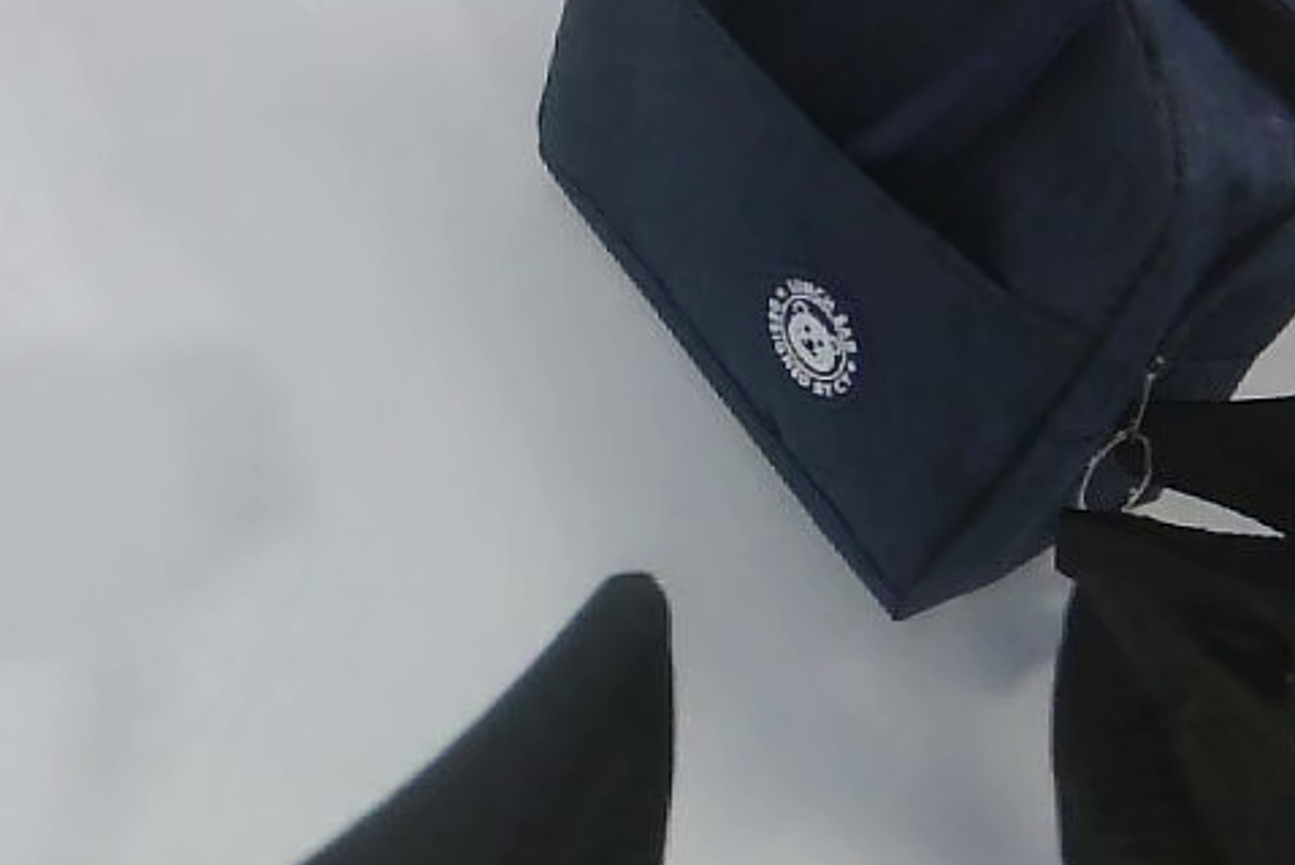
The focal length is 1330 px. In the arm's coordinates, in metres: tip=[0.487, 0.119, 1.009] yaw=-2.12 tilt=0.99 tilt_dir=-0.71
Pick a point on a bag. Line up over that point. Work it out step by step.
Bag: at (922, 256)
Spot straight below the gripper: below the picture
Gap right in the picture ~ 0.048 m
Gap up in the picture ~ 0.151 m
Picture right, in the arm's axes = (cos(yaw), sin(yaw)) = (cos(-2.12), sin(-2.12)) = (-0.522, -0.853)
Picture up, in the arm's axes = (-sin(yaw), cos(yaw)) = (0.853, -0.522)
Move = gap right * picture right + gap up * picture up = 0.048 * (-0.522, -0.853) + 0.151 * (0.853, -0.522) = (0.104, -0.120) m
New position = tip + move = (0.487, 0.119) + (0.104, -0.120) = (0.591, -0.001) m
Distance to move = sqrt(0.104**2 + (-0.120)**2) = 0.159 m
Lined up to begin with (within 0.02 m)? 0.159 >= 0.02, so no
